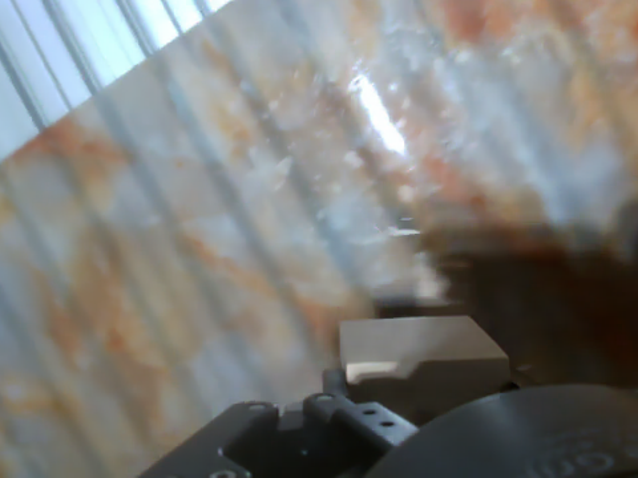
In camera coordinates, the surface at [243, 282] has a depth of 391 mm.
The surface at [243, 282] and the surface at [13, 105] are 194 mm apart.
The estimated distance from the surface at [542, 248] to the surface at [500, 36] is 128 mm.
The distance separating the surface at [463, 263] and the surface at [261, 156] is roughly 143 mm.
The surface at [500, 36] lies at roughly 353 mm from the camera.
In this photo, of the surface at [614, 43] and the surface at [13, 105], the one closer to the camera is the surface at [614, 43].
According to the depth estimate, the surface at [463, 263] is 370 mm from the camera.
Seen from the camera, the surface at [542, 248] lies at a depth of 362 mm.
